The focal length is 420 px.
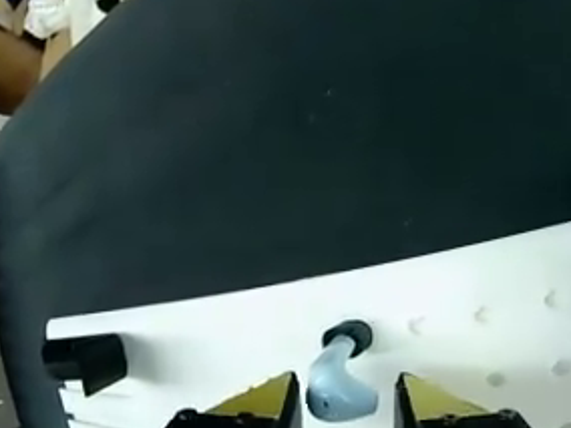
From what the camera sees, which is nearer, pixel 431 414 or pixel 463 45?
pixel 431 414

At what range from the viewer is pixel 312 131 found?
5.72 inches

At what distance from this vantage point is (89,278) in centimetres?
21.3

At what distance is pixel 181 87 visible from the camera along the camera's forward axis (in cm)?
18.1

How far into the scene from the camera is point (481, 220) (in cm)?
11.5

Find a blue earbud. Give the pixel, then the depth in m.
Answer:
(338, 376), 0.094 m

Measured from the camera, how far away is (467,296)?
0.109m

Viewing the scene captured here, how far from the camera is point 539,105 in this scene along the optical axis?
106 mm

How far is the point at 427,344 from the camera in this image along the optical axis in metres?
0.114

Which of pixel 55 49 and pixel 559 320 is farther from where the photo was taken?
pixel 55 49

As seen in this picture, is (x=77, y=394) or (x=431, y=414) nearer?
(x=431, y=414)

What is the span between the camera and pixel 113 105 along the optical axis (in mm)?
208

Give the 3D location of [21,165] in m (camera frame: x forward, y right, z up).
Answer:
(0.273, -0.200, 0.035)

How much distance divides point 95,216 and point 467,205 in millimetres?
182

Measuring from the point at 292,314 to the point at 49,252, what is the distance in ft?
0.606

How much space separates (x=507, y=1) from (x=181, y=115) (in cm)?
13.7

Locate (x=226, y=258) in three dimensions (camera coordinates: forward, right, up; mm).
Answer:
(162, -23, -17)

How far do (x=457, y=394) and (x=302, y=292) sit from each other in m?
0.059

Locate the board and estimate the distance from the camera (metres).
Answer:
[541,376], 0.096 metres
